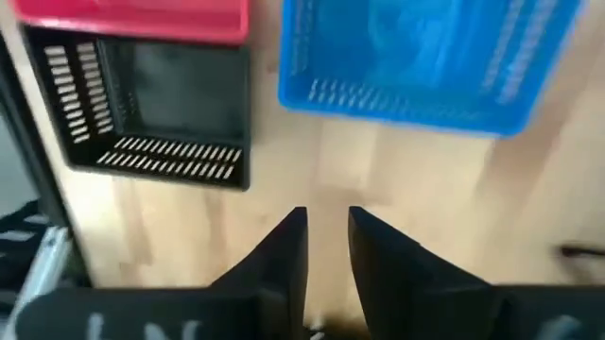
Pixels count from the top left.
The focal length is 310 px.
For the tool tip to get to the blue basket near (426, 65), move it eight centimetres to the right, five centimetres up and fourteen centimetres forward.
The arm's lateral step to align the jaws with the black basket near (151, 104) is fifteen centimetres to the left.
The axial distance from the jaws to the black basket near (151, 104) is eighteen centimetres.
